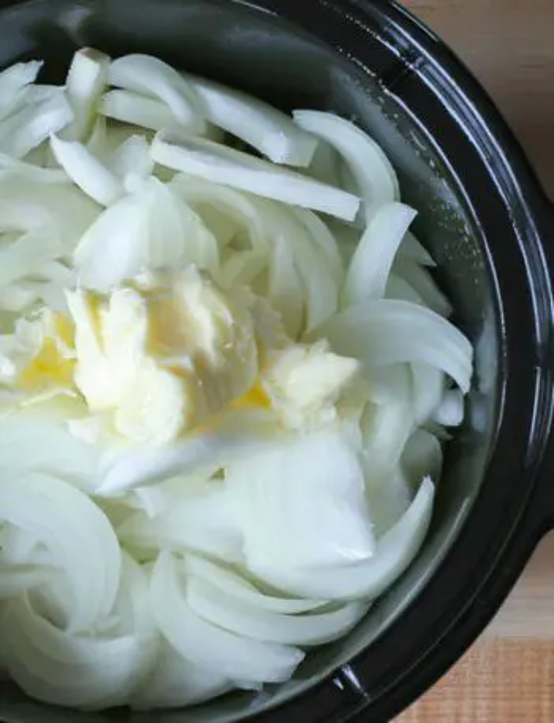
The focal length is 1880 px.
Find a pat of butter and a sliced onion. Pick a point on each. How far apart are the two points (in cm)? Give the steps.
Pat of butter: at (162, 355), depth ≈ 53.3 cm
Sliced onion: at (250, 174), depth ≈ 56.8 cm
Offset in the image plane ≈ 6.0 cm
Depth offset = 56.8 − 53.3 = 3.5 cm
Total distance = √(offset in the image plane² + depth offset²) = √(6.0² + 3.5²) = 6.9 cm
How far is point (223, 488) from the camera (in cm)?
57.2
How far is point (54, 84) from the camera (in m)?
0.602
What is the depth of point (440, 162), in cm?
55.1
